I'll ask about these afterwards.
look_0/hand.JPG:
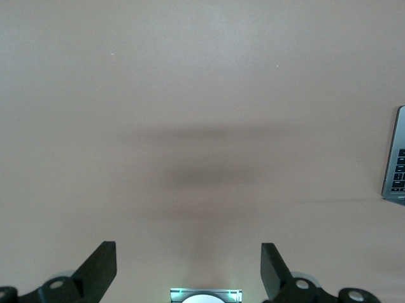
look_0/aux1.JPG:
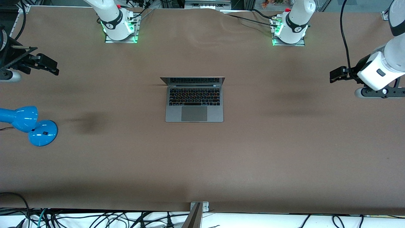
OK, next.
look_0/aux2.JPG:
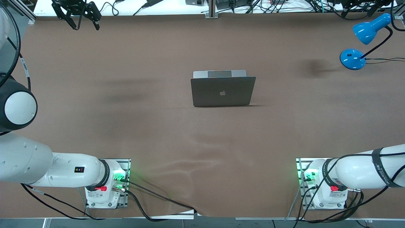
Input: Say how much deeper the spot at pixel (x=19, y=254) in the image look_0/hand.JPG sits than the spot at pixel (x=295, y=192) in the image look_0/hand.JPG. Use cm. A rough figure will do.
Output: 9
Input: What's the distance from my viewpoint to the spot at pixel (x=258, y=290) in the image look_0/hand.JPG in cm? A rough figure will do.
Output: 65
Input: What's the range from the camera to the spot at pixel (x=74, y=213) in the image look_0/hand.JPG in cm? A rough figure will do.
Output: 61
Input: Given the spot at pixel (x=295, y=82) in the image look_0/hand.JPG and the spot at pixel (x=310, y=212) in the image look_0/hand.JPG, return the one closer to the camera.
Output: spot at pixel (x=295, y=82) in the image look_0/hand.JPG
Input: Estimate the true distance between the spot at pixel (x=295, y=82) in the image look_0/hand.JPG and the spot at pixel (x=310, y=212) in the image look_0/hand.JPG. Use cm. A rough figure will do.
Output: 30
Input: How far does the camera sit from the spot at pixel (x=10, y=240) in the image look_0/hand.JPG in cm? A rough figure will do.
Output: 64
